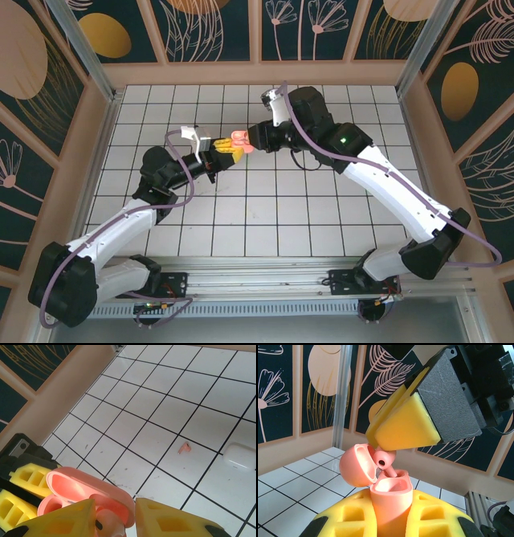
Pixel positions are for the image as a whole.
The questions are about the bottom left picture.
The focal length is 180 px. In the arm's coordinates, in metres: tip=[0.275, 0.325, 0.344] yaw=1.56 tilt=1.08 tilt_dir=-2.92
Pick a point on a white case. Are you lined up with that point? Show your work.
White case: at (239, 456)
Where the gripper would land if lowered vertically: (118, 509)
Offset right in the picture ≈ 0.140 m
Offset up in the picture ≈ 0.145 m
Picture right, in the arm's axes = (cos(yaw), sin(yaw)) = (cos(1.56), sin(1.56)) = (0.011, 1.000)
Picture up, in the arm's axes = (-sin(yaw), cos(yaw)) = (-1.000, 0.011)
Move = offset right * picture right + offset up * picture up = 0.140 * (0.011, 1.000) + 0.145 * (-1.000, 0.011) = (-0.143, 0.142) m
New position = tip + move = (0.275, 0.325) + (-0.143, 0.142) = (0.132, 0.467) m
Length of the move = sqrt((-0.143)^2 + 0.142^2) = 0.202 m
Lined up (within 0.02 m)? 0.202 >= 0.02, so no
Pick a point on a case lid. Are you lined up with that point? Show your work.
Case lid: at (81, 487)
Where the gripper would land if lowered vertically: (118, 509)
Offset right in the picture ≈ -0.021 m
Offset up in the picture ≈ 0.013 m
Picture right, in the arm's axes = (cos(yaw), sin(yaw)) = (cos(1.56), sin(1.56)) = (0.011, 1.000)
Picture up, in the arm's axes = (-sin(yaw), cos(yaw)) = (-1.000, 0.011)
Move = offset right * picture right + offset up * picture up = -0.021 * (0.011, 1.000) + 0.013 * (-1.000, 0.011) = (-0.013, -0.021) m
New position = tip + move = (0.275, 0.325) + (-0.013, -0.021) = (0.262, 0.304) m
Length of the move = sqrt((-0.013)^2 + (-0.021)^2) = 0.025 m
Lined up (within 0.02 m)? 0.025 >= 0.02, so no
